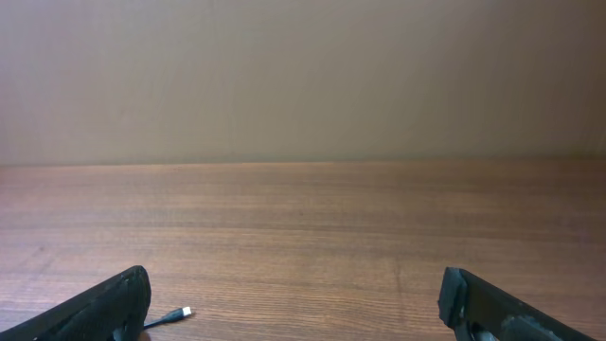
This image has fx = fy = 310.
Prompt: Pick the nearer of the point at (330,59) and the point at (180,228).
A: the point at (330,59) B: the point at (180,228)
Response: B

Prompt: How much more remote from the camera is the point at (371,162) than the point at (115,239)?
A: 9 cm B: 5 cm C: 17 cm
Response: C

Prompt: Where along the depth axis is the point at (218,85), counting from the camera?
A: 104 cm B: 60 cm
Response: B

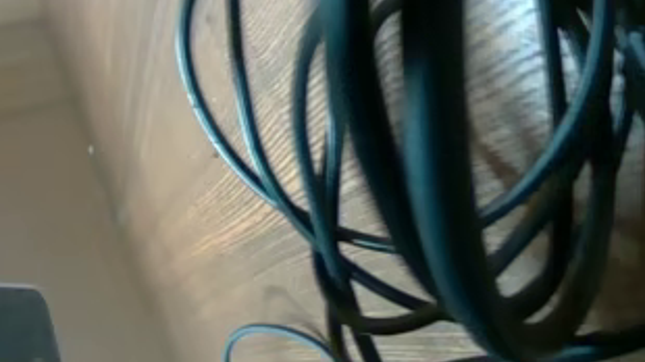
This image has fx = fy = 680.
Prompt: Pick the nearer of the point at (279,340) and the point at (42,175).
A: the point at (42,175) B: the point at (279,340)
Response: B

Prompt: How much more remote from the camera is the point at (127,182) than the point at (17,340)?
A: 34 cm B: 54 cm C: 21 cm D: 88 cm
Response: B

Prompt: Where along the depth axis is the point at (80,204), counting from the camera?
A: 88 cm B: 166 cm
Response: A

